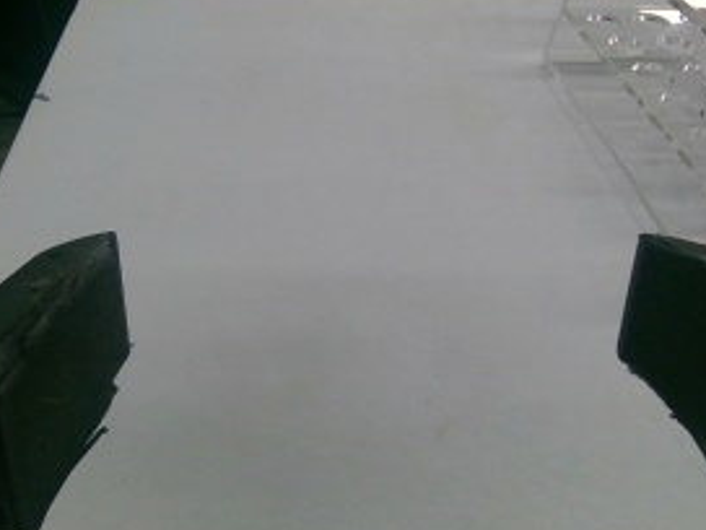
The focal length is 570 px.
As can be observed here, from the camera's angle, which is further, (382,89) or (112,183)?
(382,89)

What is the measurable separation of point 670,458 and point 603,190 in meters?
0.117

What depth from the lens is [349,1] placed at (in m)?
0.347

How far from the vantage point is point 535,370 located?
181mm

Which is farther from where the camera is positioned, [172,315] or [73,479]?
[172,315]

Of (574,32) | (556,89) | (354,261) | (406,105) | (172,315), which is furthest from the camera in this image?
(574,32)

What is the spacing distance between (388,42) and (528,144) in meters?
0.105

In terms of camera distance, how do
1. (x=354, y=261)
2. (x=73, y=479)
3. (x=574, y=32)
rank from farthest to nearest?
(x=574, y=32), (x=354, y=261), (x=73, y=479)

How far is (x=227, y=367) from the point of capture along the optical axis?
16.9 cm

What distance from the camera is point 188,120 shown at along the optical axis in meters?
0.250

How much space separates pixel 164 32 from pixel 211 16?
0.031 metres

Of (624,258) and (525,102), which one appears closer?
(624,258)

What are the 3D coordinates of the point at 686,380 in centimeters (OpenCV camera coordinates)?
(5.0, 1.7, 8.9)

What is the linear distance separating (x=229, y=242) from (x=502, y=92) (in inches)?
6.65

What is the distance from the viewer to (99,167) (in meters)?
0.224

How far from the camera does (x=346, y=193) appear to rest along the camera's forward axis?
22.8 centimetres

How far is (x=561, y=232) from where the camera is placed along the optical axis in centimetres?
22.5

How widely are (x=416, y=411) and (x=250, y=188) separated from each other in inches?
4.35

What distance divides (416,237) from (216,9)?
0.208 meters

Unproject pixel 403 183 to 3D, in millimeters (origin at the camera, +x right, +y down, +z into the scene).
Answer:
(21, -34, 235)

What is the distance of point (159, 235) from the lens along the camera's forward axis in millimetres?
202

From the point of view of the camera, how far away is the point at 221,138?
0.244 m

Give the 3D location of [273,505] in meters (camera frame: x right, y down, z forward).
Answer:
(-0.020, 0.061, 0.145)
